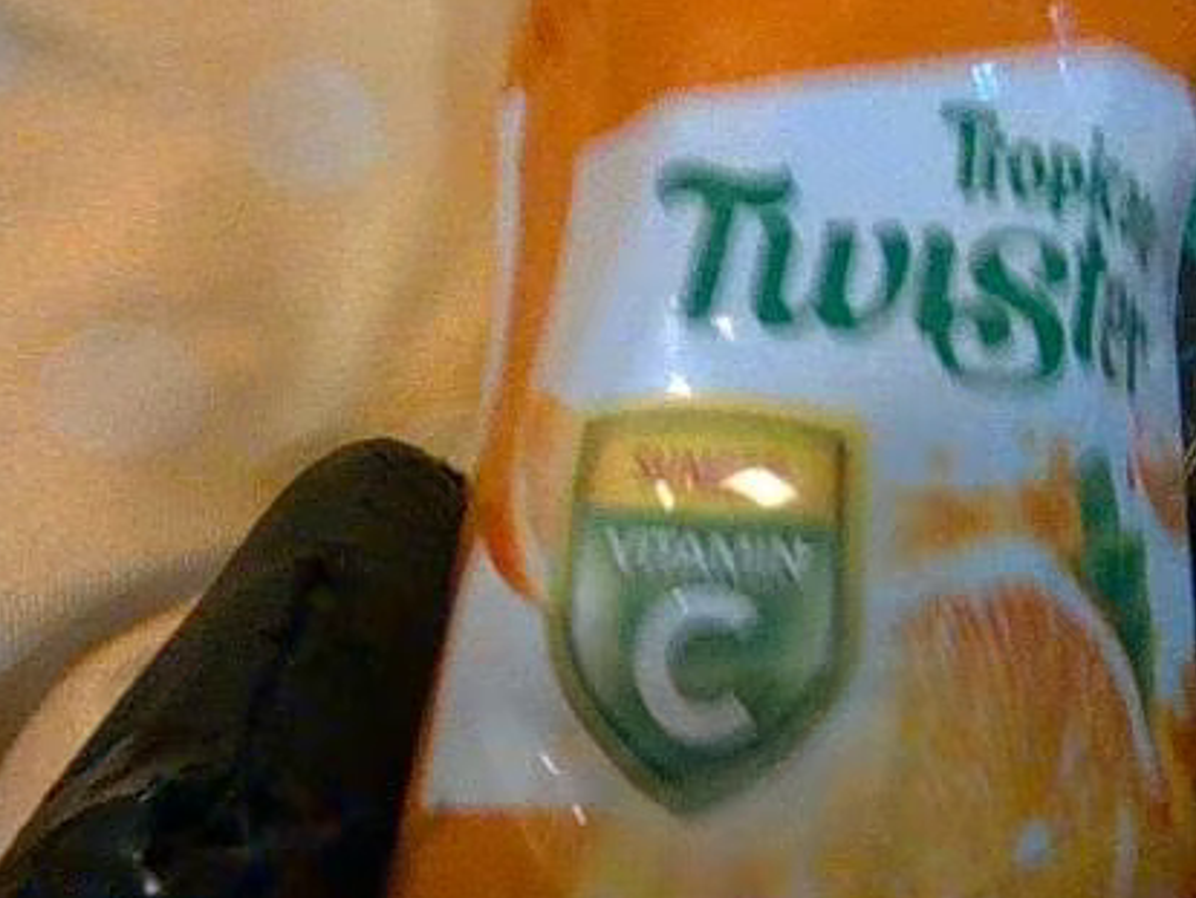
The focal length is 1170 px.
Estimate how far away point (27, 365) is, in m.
0.089
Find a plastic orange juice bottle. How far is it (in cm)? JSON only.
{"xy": [856, 552], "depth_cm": 6.3}
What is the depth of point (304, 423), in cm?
9.6
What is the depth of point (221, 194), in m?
0.096
